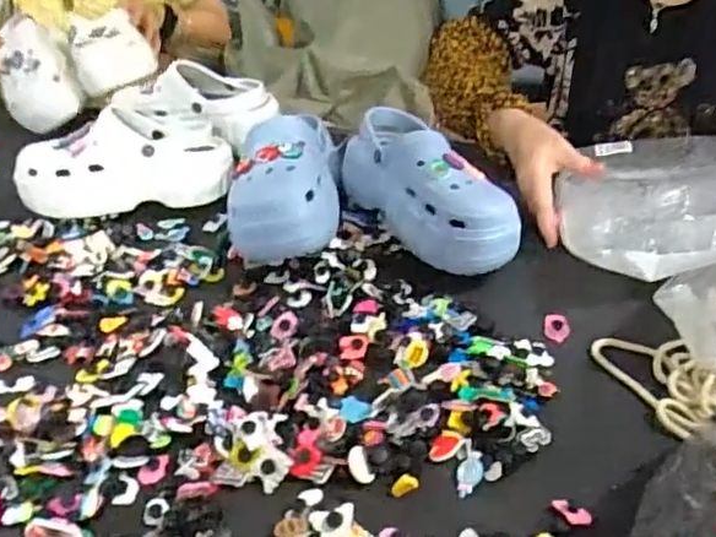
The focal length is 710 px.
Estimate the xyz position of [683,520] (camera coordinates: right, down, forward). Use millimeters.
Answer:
(178, 138, 379)

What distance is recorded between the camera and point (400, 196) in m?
0.75

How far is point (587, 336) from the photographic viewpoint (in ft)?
2.09

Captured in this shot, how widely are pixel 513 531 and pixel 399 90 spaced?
1.17 meters

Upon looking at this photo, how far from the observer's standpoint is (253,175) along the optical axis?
74.9cm

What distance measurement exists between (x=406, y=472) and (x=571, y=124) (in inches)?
26.74

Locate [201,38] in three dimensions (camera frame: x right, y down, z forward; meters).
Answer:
(-0.297, -0.439, 1.379)

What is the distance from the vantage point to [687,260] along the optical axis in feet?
2.14

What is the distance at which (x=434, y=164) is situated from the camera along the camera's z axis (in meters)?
0.71

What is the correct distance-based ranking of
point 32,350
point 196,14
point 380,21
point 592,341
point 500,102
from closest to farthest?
point 592,341 → point 32,350 → point 500,102 → point 196,14 → point 380,21

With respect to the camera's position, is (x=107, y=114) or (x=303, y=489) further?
(x=107, y=114)

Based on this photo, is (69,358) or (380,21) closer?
(69,358)

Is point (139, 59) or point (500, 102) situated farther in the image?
point (139, 59)

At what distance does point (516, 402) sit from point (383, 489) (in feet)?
0.42

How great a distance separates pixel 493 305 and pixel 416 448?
0.645 feet

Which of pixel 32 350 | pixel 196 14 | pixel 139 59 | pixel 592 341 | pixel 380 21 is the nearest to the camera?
pixel 592 341

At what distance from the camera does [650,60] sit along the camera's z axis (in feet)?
3.08

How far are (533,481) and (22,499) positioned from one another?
1.251 feet

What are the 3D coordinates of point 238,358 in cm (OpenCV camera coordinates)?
(-10.5, 8.0, 63.8)

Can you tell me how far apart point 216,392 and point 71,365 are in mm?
147

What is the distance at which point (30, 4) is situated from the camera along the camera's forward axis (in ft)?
4.38

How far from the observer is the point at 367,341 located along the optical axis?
2.138ft

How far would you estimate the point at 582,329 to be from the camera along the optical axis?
0.65m
